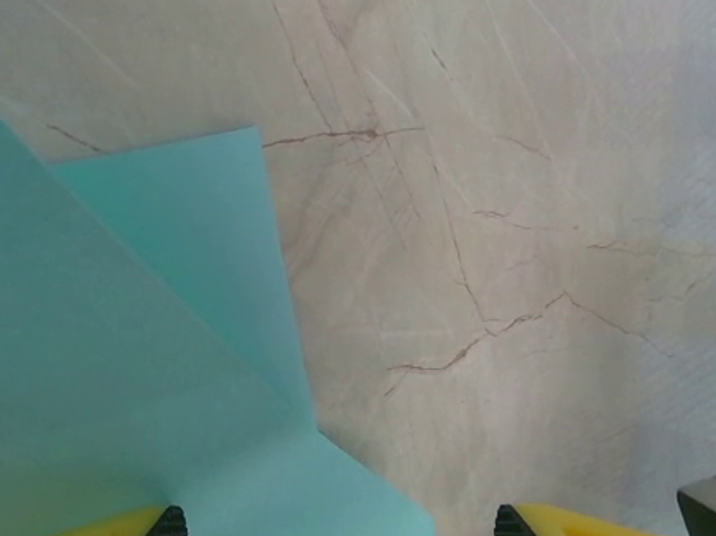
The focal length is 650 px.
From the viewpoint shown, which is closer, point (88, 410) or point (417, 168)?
point (88, 410)

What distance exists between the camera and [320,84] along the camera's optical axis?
0.345ft

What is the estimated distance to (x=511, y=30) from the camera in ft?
0.463

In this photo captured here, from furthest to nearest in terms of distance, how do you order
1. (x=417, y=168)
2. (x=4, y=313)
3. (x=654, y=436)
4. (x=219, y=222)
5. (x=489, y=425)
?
1. (x=654, y=436)
2. (x=489, y=425)
3. (x=417, y=168)
4. (x=219, y=222)
5. (x=4, y=313)

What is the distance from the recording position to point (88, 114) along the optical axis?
0.259ft

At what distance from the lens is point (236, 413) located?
0.315 feet

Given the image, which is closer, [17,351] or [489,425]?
[17,351]

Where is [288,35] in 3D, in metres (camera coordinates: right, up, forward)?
(-0.011, 0.036, 0.100)

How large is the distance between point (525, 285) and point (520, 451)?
0.043 metres

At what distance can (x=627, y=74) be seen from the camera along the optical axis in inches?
7.23

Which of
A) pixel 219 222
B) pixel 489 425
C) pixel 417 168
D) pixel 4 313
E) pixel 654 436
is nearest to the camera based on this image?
pixel 4 313

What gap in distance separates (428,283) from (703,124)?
0.510 feet

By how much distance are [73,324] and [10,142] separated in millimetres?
23

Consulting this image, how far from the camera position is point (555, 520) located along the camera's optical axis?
0.266 feet

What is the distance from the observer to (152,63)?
84 mm

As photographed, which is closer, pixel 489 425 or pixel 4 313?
pixel 4 313

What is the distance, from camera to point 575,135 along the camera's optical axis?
16.6cm

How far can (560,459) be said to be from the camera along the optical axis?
0.181 metres

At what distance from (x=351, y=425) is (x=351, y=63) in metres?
0.064

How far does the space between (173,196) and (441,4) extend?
6.8 cm

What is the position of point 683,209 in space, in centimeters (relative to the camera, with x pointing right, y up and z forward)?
(11.2, 2.0, 22.6)

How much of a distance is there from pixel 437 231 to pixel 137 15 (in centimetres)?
7.0

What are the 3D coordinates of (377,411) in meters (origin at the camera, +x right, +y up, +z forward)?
(0.004, -0.028, 0.123)
